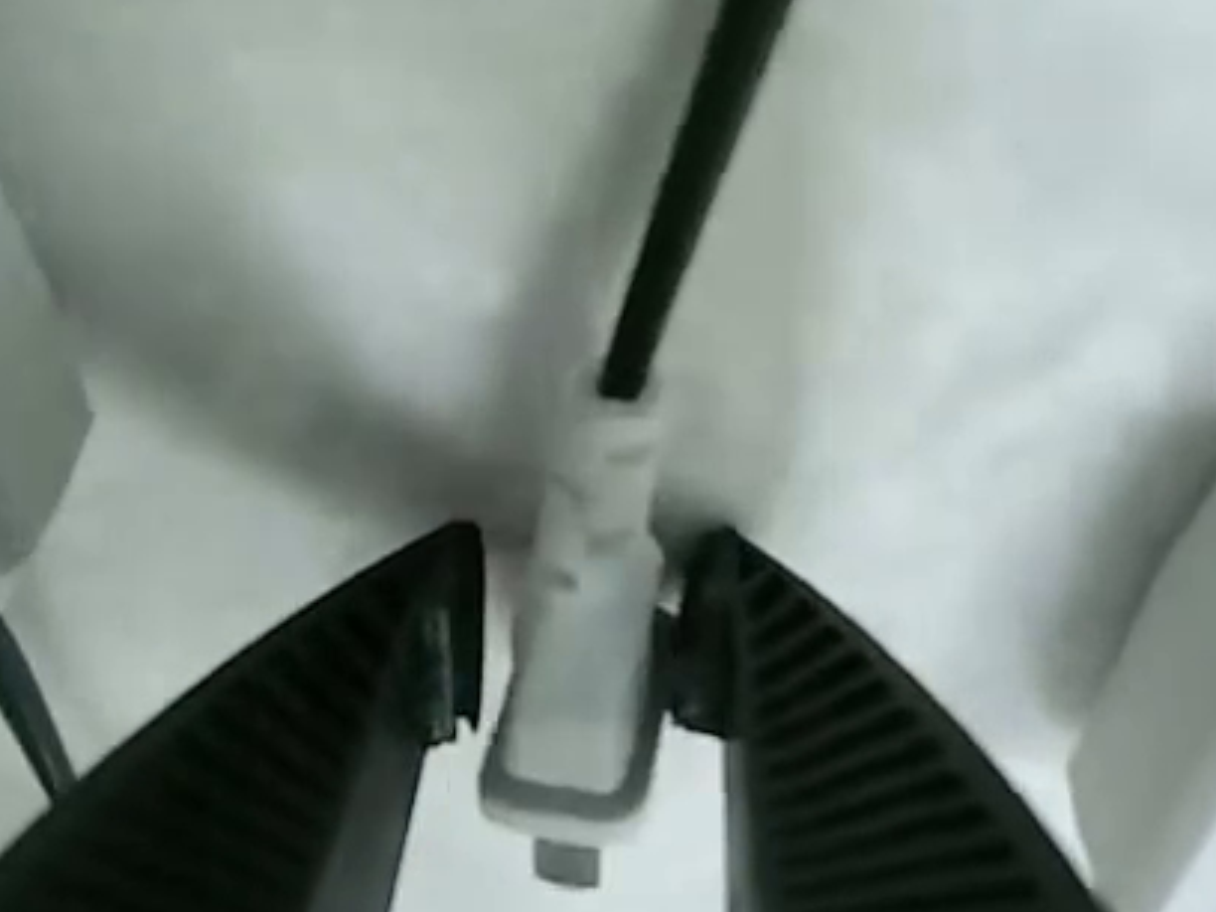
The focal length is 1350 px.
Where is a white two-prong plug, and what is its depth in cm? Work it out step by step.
Location: (576, 740)
Edge pixels: (516, 618), (652, 649)
Apparent size = √((652 − 516)² + (649 − 618)²) = 139 px
Real size ≈ 1.2 cm
Distance = focal length × real size ÷ apparent size = 1350 × 1.2 ÷ 139 = 11.7 cm
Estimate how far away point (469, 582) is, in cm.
11.8
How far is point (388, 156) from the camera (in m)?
0.10
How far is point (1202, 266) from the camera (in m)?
0.10
